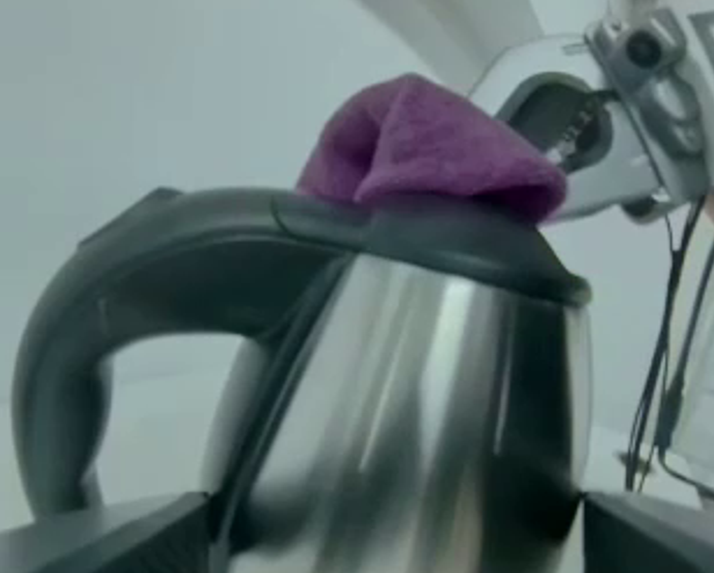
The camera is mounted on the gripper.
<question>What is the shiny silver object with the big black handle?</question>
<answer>It is a metal kettle.</answer>
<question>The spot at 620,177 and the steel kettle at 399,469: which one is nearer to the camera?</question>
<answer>The steel kettle at 399,469</answer>
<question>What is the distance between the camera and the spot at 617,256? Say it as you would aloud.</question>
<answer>One hundred nine centimetres</answer>
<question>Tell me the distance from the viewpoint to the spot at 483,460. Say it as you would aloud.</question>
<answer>Six centimetres</answer>
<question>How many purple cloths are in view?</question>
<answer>Just one.</answer>
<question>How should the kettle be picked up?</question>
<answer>Grip it by its handle and keep it upright, in case there is hot water inside.</answer>
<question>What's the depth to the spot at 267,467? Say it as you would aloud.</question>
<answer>Seven centimetres</answer>
